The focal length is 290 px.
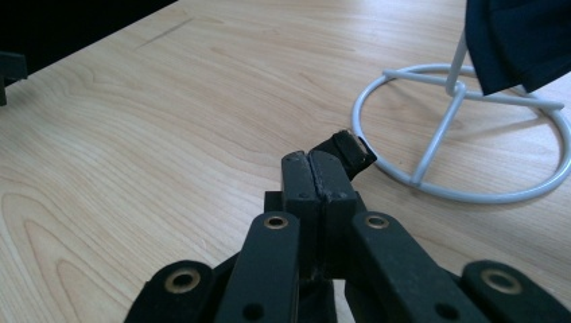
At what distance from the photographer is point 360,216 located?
0.07 metres

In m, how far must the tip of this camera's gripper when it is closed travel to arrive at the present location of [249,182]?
0.08

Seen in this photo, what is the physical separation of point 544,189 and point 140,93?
0.31 meters

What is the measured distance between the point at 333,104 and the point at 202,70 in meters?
0.14

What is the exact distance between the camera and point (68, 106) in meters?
0.28

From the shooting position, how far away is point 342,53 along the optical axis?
0.28 meters

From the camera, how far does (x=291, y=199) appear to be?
0.262ft

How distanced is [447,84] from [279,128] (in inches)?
4.54

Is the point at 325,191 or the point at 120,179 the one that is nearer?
the point at 325,191

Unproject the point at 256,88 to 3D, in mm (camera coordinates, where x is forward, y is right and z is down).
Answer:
(260, -25, -65)

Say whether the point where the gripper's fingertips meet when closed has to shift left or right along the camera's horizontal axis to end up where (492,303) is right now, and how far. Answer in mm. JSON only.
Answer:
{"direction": "right", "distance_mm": 27}

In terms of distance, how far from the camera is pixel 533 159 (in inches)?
6.95

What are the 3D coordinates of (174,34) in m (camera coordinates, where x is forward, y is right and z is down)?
(0.356, -0.135, -0.155)

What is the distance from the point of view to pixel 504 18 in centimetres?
9.5

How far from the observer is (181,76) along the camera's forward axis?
0.29 metres

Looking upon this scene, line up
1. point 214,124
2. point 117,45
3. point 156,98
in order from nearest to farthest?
point 214,124 → point 156,98 → point 117,45

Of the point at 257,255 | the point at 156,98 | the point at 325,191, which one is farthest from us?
the point at 156,98

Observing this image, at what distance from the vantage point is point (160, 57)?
32.1 cm

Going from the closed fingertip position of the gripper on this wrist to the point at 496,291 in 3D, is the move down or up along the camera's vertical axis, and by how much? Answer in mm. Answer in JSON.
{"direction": "down", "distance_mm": 17}

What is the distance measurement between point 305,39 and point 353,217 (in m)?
0.27

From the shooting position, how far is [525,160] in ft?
0.58

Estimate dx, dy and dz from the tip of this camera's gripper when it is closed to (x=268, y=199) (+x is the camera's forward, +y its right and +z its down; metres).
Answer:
(-0.019, -0.014, 0.006)

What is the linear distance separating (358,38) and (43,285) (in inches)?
12.40

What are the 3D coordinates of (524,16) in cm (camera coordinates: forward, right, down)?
(9.2, 7.6, -4.6)

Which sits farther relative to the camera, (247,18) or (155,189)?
(247,18)

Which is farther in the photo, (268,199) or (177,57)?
(177,57)

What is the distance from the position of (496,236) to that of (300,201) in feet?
0.42
